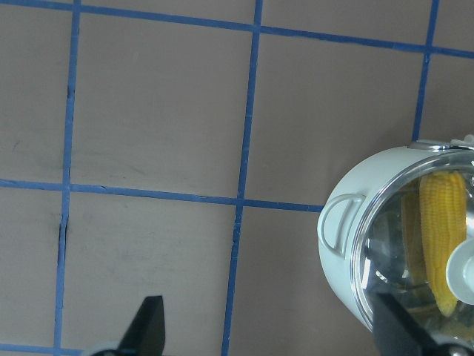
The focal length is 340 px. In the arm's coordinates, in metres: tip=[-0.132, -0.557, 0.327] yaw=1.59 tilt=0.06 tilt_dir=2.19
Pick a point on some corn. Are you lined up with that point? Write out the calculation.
Corn: pixel (441, 188)
Going straight down, the gripper lands at: (237, 202)
Error right in the picture ≈ 0.241 m
Error up in the picture ≈ 0.025 m
Picture right, in the arm's axes = (cos(yaw), sin(yaw)) = (cos(1.59), sin(1.59)) = (-0.019, 1.000)
Picture up, in the arm's axes = (-sin(yaw), cos(yaw)) = (-1.000, -0.019)
Move = error right · picture right + error up · picture up = 0.241 · (-0.019, 1.000) + 0.025 · (-1.000, -0.019) = (-0.030, 0.241) m
New position = tip + move = (-0.132, -0.557) + (-0.030, 0.241) = (-0.162, -0.316) m
Distance to move = √((-0.030)² + 0.241²) = 0.243 m
Lined up (within 0.02 m)? 0.243 ≥ 0.02, so no
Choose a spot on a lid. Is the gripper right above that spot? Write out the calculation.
Lid: pixel (415, 228)
Going straight down, the gripper lands at: (237, 202)
Error right in the picture ≈ 0.239 m
Error up in the picture ≈ -0.034 m
Picture right, in the arm's axes = (cos(yaw), sin(yaw)) = (cos(1.59), sin(1.59)) = (-0.019, 1.000)
Picture up, in the arm's axes = (-sin(yaw), cos(yaw)) = (-1.000, -0.019)
Move = error right · picture right + error up · picture up = 0.239 · (-0.019, 1.000) + (-0.034) · (-1.000, -0.019) = (0.029, 0.240) m
New position = tip + move = (-0.132, -0.557) + (0.029, 0.240) = (-0.103, -0.317) m
Distance to move = √(0.029² + 0.240²) = 0.242 m
Lined up (within 0.02 m)? 0.242 ≥ 0.02, so no
